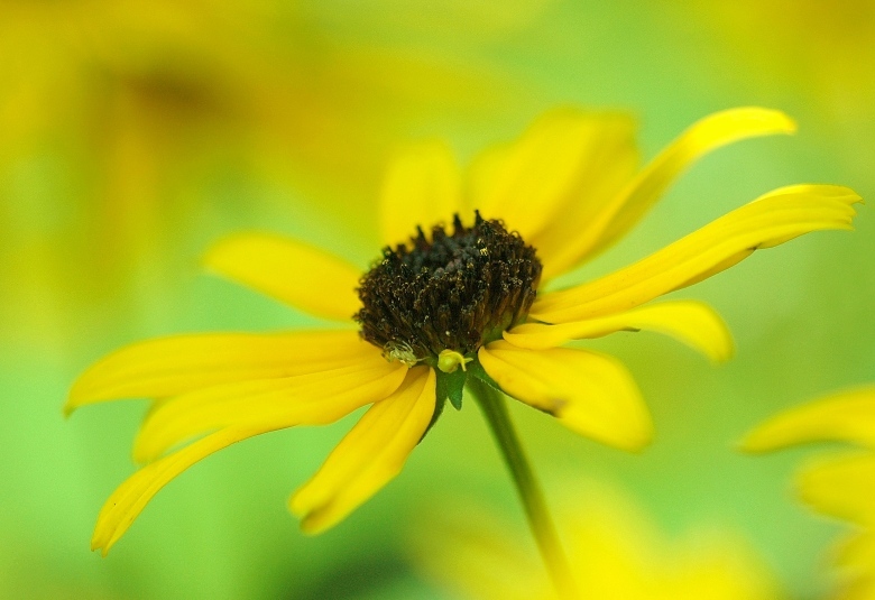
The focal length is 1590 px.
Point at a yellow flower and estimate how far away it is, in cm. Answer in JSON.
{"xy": [454, 310], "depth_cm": 13.2}
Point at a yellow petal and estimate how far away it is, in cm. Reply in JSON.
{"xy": [706, 250], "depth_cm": 11.7}
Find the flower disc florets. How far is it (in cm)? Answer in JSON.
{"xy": [447, 291], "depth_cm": 13.3}
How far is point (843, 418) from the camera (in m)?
0.10
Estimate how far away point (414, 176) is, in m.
0.16
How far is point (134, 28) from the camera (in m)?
0.18
